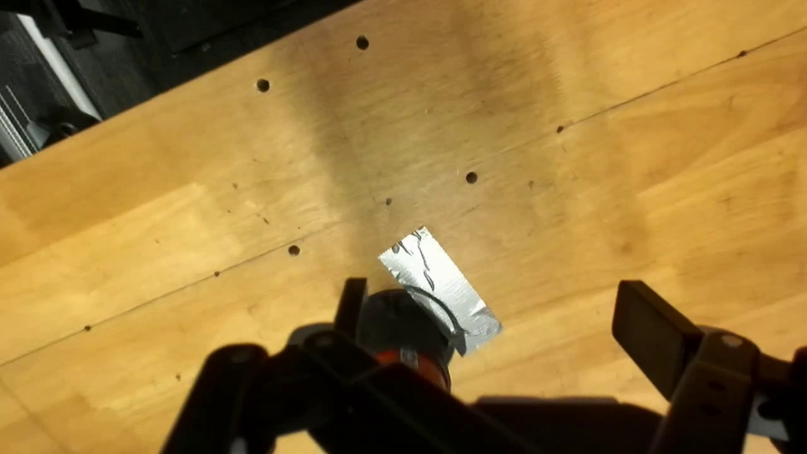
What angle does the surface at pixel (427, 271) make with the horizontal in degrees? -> 1°
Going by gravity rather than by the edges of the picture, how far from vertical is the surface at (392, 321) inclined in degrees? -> 6°
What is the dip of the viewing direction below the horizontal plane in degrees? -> 71°
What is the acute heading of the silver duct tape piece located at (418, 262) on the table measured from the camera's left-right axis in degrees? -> 53°
